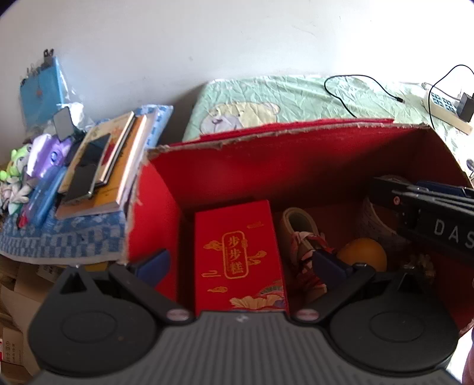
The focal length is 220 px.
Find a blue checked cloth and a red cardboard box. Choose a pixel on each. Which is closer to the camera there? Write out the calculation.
Blue checked cloth: at (91, 238), depth: about 28.9 cm
Red cardboard box: at (237, 265), depth: about 19.2 cm
Comparison: 19.2 < 28.9
Answer: red cardboard box
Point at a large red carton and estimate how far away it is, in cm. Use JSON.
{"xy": [318, 167], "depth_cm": 20.7}
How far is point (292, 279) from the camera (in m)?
0.20
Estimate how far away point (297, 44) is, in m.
0.42
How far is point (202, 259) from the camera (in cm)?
19.9
